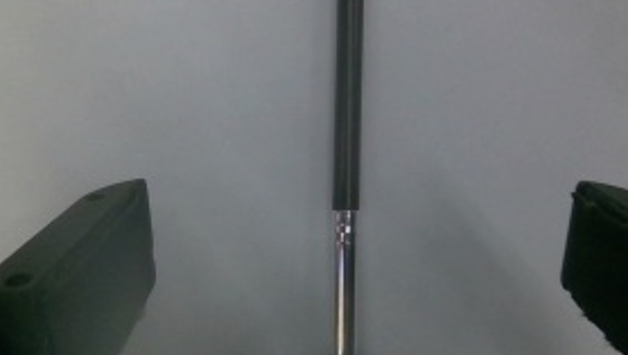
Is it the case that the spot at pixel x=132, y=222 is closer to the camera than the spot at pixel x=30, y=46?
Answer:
yes
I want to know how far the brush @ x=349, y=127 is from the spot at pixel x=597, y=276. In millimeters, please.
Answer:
73
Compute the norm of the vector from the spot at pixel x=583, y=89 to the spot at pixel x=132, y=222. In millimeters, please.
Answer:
126
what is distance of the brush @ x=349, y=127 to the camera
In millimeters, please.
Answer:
138
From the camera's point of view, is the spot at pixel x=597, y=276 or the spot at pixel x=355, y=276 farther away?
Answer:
spot at pixel x=355, y=276
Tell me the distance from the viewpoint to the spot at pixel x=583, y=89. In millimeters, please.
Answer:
140
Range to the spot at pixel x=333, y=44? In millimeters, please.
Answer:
141
